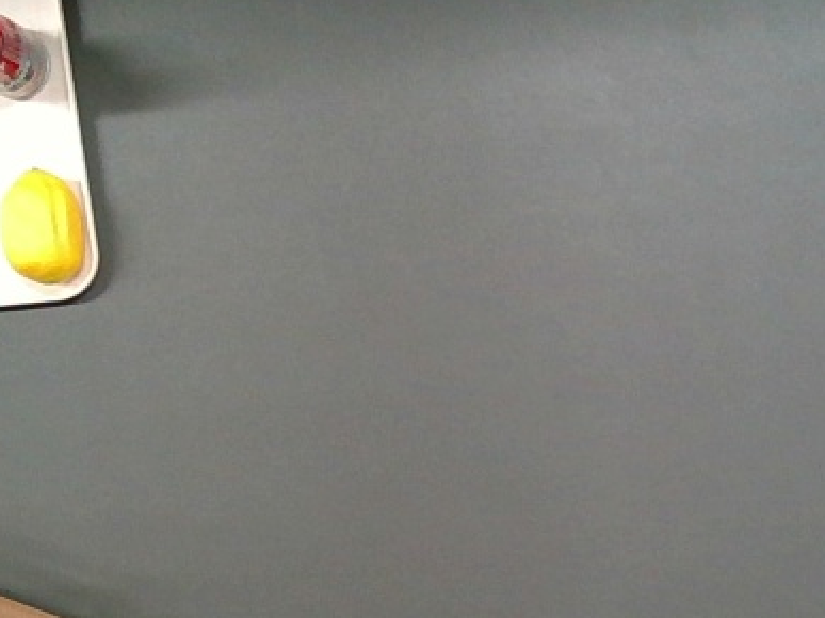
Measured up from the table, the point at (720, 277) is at 0.000 m.
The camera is 0.664 m above the table.
